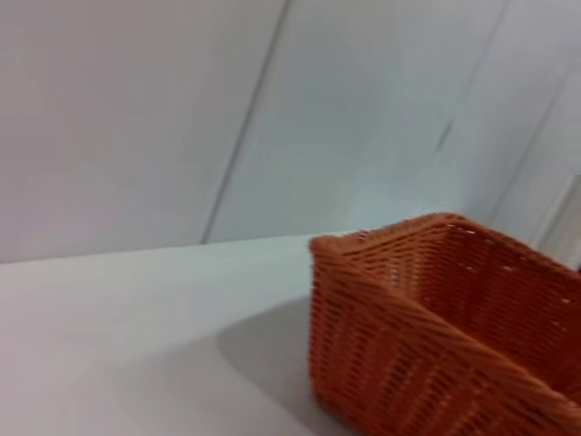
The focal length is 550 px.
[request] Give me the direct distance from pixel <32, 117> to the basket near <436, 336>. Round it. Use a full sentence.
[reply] Pixel <32, 117> and the basket near <436, 336> sit about 26 cm from each other.
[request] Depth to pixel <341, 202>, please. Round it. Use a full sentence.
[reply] The distance from the camera to pixel <341, 202> comes out to 64 cm.
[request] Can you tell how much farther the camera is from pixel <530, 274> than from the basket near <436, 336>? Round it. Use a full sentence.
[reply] Taking the basket near <436, 336> as the reference, pixel <530, 274> is farther away by 22 cm.
